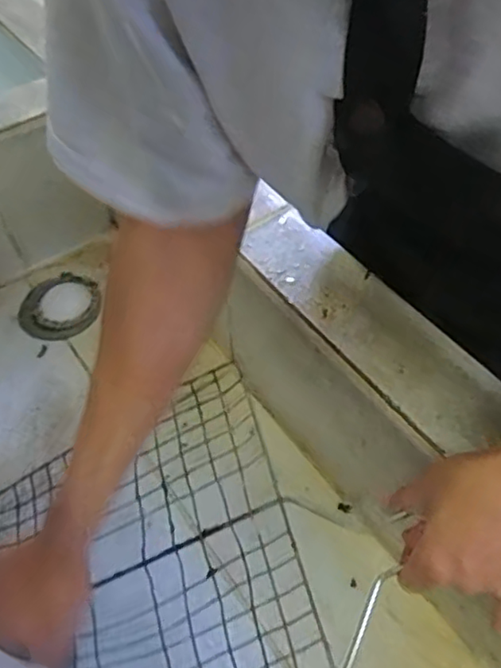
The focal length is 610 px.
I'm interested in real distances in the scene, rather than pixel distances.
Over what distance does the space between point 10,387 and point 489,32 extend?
25.46 inches

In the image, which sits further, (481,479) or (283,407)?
(283,407)

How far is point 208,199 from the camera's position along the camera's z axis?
1.159ft

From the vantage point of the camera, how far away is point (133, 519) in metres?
0.528

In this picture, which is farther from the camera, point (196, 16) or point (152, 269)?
point (152, 269)

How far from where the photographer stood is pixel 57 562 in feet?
1.343

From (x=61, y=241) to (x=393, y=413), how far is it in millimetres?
548

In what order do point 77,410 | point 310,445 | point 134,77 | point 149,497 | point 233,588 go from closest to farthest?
point 134,77 → point 233,588 → point 149,497 → point 310,445 → point 77,410

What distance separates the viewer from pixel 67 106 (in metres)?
0.338

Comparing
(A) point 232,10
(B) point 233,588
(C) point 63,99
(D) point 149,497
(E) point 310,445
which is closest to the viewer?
(A) point 232,10

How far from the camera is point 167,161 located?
327 millimetres

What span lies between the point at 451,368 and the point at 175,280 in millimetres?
223

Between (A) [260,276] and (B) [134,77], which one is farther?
(A) [260,276]

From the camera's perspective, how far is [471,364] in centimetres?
47.3

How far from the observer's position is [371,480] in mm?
546

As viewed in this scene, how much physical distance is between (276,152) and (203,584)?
329 millimetres

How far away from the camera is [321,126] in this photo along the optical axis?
27.4 cm

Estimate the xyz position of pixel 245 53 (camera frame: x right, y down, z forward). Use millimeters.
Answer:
(-2, -115, 252)

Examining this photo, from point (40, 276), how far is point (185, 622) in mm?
524

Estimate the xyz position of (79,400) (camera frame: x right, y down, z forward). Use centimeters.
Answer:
(-20.1, 7.8, 71.2)

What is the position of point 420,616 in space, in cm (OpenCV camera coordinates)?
(15.2, 25.3, 54.8)

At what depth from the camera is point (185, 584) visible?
0.471 meters

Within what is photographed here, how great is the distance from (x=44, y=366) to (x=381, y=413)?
44.5 centimetres
